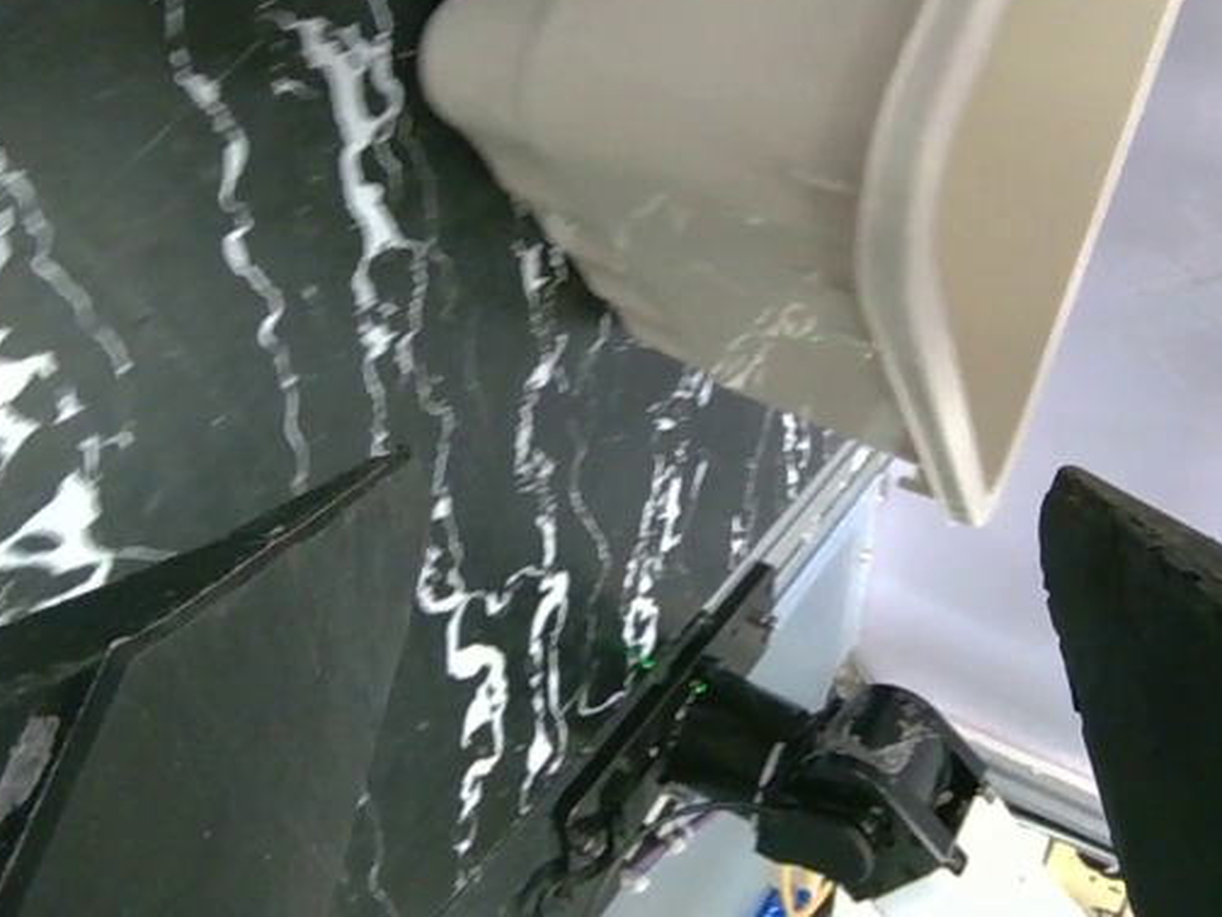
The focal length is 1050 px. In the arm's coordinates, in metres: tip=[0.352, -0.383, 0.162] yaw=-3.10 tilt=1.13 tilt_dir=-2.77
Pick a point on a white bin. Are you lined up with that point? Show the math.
White bin: pixel (798, 30)
Spot straight below the gripper: (81, 256)
Offset right in the picture ≈ 0.087 m
Offset up in the picture ≈ 0.036 m
Picture right, in the arm's axes = (cos(yaw), sin(yaw)) = (cos(-3.10), sin(-3.10)) = (-0.999, -0.042)
Picture up, in the arm's axes = (-sin(yaw), cos(yaw)) = (0.042, -0.999)
Move = offset right * picture right + offset up * picture up = 0.087 * (-0.999, -0.042) + 0.036 * (0.042, -0.999) = (-0.085, -0.040) m
Goal = tip + move = (0.352, -0.383) + (-0.085, -0.040) = (0.267, -0.423) m
Length of the move = sqrt((-0.085)^2 + (-0.040)^2) = 0.094 m
Lined up (within 0.02 m)? 0.094 >= 0.02, so no
